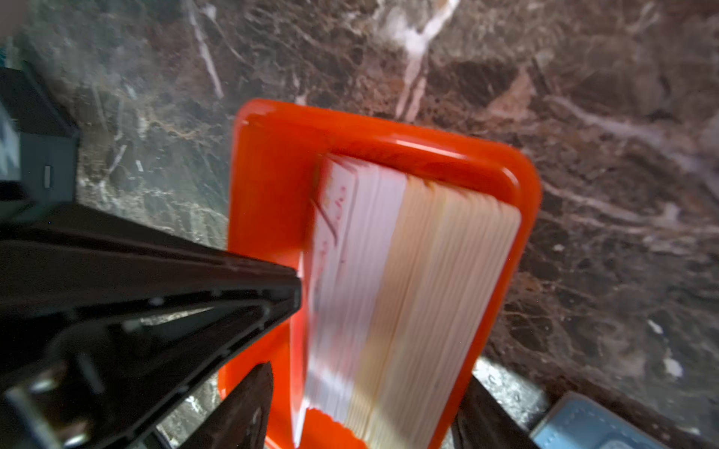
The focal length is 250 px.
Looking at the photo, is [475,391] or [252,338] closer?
[475,391]

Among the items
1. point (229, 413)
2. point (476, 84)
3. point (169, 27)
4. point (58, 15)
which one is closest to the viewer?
point (229, 413)

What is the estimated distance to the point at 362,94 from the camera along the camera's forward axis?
0.109 meters

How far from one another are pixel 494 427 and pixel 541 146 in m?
0.081

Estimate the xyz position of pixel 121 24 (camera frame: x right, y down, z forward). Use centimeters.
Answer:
(-16.8, -14.0, 18.0)

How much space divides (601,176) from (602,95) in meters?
0.023

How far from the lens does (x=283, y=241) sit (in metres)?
0.117

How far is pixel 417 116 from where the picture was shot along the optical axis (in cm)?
10.1

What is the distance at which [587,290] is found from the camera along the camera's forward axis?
8.5 centimetres

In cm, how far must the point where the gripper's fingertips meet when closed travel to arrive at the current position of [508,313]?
6.4

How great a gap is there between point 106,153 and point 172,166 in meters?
0.099

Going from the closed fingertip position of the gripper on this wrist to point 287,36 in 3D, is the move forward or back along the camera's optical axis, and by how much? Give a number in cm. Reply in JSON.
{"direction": "forward", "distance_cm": 2.7}

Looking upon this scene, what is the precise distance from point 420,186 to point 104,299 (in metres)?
0.080

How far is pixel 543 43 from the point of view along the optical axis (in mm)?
80

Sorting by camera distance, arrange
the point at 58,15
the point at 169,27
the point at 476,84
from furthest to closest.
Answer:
the point at 58,15 → the point at 169,27 → the point at 476,84

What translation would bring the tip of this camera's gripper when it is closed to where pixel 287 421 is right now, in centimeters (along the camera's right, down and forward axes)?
(-3.1, 3.0, 2.1)

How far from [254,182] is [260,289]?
0.038m

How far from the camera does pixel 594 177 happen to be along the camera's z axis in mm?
80

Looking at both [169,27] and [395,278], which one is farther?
[169,27]

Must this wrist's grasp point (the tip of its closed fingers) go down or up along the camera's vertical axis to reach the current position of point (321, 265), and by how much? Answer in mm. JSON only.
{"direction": "up", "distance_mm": 40}

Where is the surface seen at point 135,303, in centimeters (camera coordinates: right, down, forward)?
(-5.8, 1.7, 6.6)

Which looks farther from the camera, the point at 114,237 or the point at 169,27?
the point at 169,27

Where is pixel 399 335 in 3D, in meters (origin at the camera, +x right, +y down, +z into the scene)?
(0.012, 0.027, 0.072)

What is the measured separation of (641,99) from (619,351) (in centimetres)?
7.4

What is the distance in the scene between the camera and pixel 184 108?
164 mm

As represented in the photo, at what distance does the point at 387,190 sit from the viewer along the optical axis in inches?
2.69

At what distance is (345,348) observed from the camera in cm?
8.3
